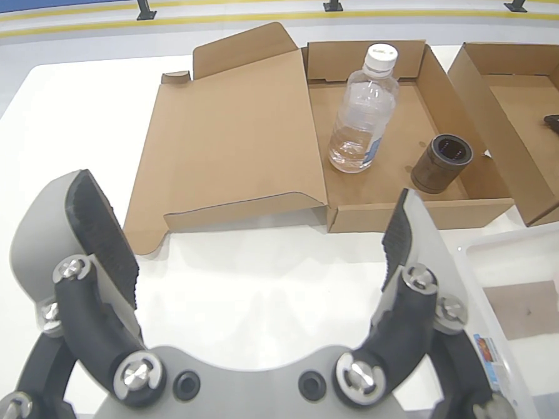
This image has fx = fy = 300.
### ok so the bottle and the dark cylindrical bearing at <448, 153>, which one is further away from the camera in this shot
The dark cylindrical bearing

### will need to grip the bottle, how wide is it
Roughly is fine.
2 inches

